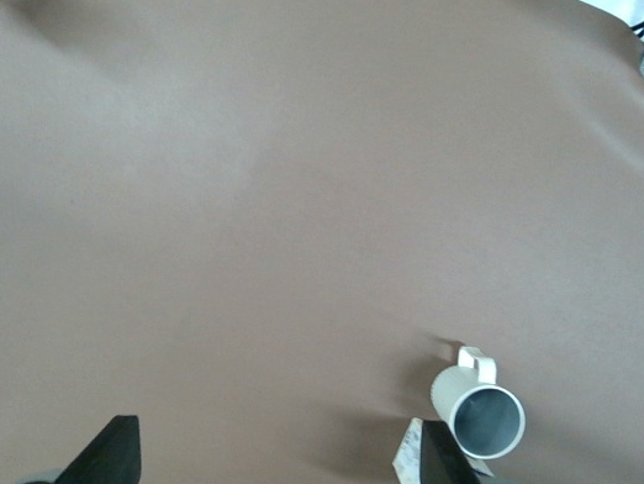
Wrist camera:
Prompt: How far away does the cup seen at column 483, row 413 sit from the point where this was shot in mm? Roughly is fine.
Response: 602

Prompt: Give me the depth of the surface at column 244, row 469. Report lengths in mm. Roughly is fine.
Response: 612

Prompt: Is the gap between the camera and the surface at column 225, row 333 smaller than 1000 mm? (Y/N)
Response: Y.

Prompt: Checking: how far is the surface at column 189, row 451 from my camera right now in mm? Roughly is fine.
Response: 610

